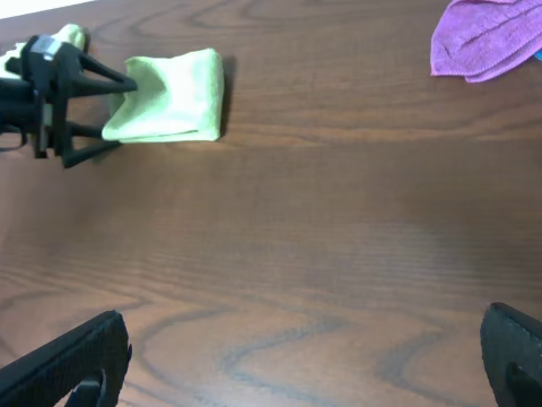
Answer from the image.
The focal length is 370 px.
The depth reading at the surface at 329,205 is 0.360 meters.
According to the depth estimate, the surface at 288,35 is 0.486 meters from the camera.
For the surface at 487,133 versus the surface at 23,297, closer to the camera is the surface at 487,133.
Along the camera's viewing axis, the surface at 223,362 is 0.328 meters out.
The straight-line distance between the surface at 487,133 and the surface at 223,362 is 0.325 meters.
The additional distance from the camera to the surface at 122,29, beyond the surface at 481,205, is 0.315 meters.
